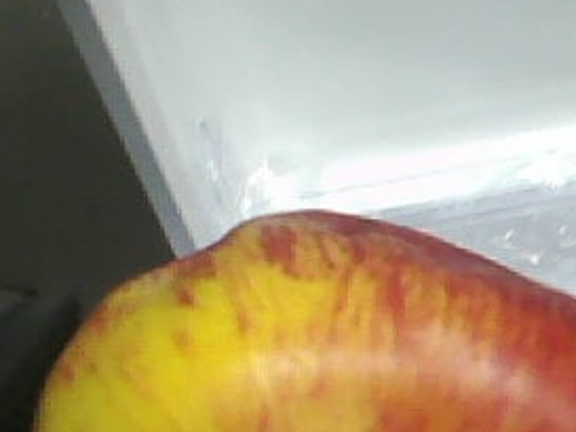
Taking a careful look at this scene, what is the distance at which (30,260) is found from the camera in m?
1.468

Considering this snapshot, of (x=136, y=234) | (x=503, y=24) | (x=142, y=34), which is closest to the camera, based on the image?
(x=142, y=34)

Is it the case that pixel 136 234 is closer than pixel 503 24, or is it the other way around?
pixel 503 24

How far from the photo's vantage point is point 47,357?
4.05 inches

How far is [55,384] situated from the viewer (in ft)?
0.319

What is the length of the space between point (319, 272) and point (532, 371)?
0.020 meters

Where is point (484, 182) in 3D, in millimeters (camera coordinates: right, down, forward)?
(104, -17, 546)

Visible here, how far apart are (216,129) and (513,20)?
153mm

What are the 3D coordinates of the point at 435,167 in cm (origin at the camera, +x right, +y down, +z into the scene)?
(8.0, -2.6, 56.1)

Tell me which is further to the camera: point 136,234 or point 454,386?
point 136,234

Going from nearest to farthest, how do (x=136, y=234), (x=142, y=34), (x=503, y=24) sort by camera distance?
(x=142, y=34)
(x=503, y=24)
(x=136, y=234)

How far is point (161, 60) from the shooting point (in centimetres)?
43.8

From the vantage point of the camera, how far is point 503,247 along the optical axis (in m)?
0.531

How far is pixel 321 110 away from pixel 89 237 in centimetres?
98.8

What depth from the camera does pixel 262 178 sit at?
540mm

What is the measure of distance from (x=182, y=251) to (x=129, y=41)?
164 millimetres

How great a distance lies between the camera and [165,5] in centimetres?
42.9

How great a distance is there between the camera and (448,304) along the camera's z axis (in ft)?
0.301

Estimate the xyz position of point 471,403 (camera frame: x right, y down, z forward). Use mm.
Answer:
(15, 15, 87)

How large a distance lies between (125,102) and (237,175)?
90 millimetres

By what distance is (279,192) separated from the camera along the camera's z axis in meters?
0.542

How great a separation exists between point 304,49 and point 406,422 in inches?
16.32

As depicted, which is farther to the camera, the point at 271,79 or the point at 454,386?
the point at 271,79
